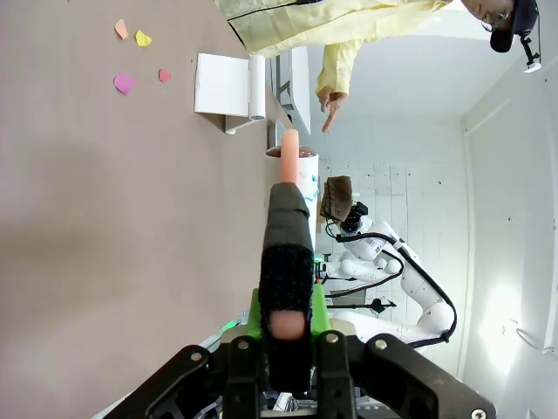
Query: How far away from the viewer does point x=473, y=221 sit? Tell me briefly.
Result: Depth: 3.63 meters.
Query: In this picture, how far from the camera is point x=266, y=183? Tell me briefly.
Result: The camera is 0.83 meters from point x=266, y=183.
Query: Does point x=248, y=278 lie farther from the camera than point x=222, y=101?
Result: yes
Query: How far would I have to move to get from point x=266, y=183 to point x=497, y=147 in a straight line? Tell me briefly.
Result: Estimated: 3.27 meters.
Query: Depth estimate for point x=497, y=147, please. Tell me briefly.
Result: Close to 2.89 meters.
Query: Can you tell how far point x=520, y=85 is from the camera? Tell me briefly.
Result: The camera is 2.23 meters from point x=520, y=85.
